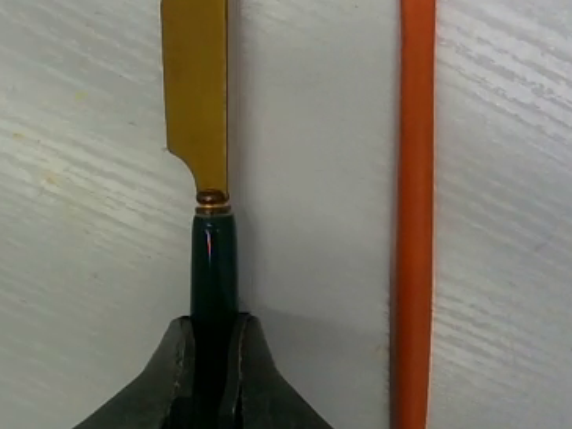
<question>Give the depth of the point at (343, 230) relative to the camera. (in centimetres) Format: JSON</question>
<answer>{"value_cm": 14.6}</answer>
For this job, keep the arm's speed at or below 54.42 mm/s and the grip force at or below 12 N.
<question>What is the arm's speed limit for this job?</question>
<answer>54.42 mm/s</answer>
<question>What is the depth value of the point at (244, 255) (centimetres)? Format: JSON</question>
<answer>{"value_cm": 14.8}</answer>
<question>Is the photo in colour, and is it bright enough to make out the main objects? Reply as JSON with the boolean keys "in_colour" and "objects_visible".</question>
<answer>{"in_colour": true, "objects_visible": true}</answer>
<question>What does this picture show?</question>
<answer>It shows a gold-bladed knife with a dark green handle between two dark gripper fingers, next to a long orange stick-like object on a pale surface.</answer>
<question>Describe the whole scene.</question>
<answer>A knife with a gold-coloured blade and a dark green handle is seen from above, with its handle between the dark gripper fingers at the bottom. To its right is a long, straight orange object that runs the full height of the picture. Both are seen against a pale surface with faint streaks.</answer>
